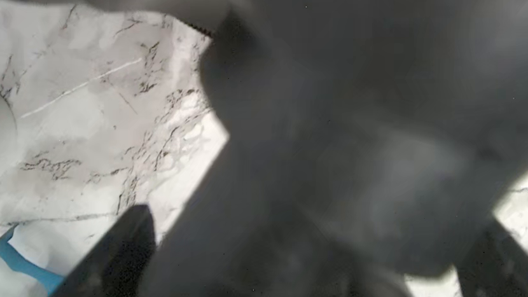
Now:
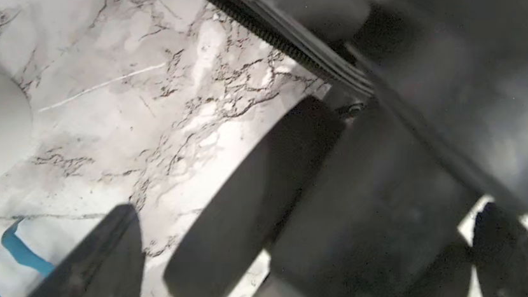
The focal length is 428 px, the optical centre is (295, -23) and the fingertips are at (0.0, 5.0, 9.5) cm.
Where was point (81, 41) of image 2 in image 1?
[55, 43]
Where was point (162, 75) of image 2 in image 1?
[140, 71]
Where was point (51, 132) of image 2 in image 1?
[36, 137]
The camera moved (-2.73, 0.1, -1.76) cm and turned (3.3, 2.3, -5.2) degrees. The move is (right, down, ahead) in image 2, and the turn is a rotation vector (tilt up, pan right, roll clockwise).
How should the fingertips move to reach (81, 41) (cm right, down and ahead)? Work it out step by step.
In image 1: (55, 43)
Lens distortion: small
With the camera's turn undone = (55, 43) rotated by (-3.3, -2.3, 5.2) degrees = (23, 47)
Disparity in x = 23 − 81 = -58 px
Pixels from centre = 23 − 295 = -272 px
Depth = (focal length × move right − pixels from centre × move ahead) ÷ disparity = (428 × (-2.73) − (-272) × (-1.76)) ÷ (-58) = (-1168.44 − 478.72) ÷ (-58) = -1647.16 ÷ (-58) = 28.4 cm
Right of the camera ≈ -14.3 cm
Down from the camera ≈ 4.0 cm
Offset = (right, down, depth) − fingertips = (-14.3, 4.0, 28.4) − (0.0, 5.0, 9.5) = (-14.3, -1.0, 18.9) cm
Would the fingertips close on that exact spot? no
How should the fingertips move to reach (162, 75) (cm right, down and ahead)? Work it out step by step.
In image 1: (140, 71)
Lens distortion: small
With the camera's turn undone = (140, 71) rotated by (-3.3, -2.3, 5.2) degrees = (109, 83)
Disparity in x = 109 − 162 = -53 px
Pixels from centre = 109 − 295 = -186 px
Depth = (focal length × move right − pixels from centre × move ahead) ÷ disparity = (428 × (-2.73) − (-186) × (-1.76)) ÷ (-53) = (-1168.44 − 327.36) ÷ (-53) = -1495.8 ÷ (-53) = 28.2 cm
Right of the camera ≈ -8.8 cm
Down from the camera ≈ 6.1 cm
Offset = (right, down, depth) − fingertips = (-8.8, 6.1, 28.2) − (0.0, 5.0, 9.5) = (-8.8, 1.1, 18.7) cm
Would the fingertips close on that exact spot? no
